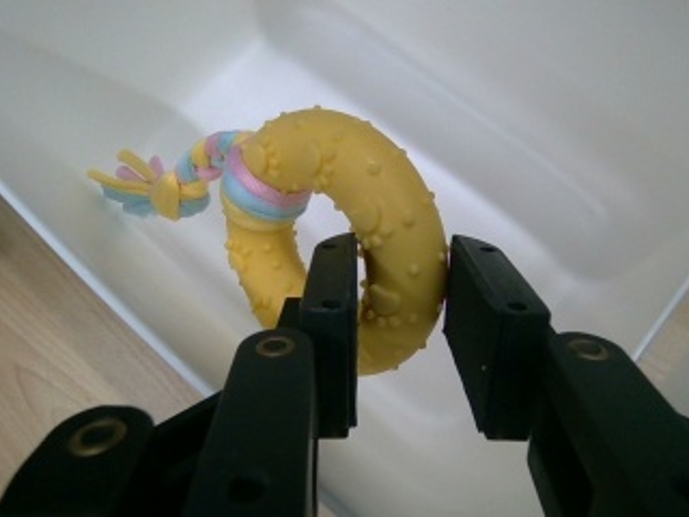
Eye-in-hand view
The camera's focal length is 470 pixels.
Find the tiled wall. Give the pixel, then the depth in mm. no tiled wall in this image
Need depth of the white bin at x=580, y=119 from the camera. 216 millimetres
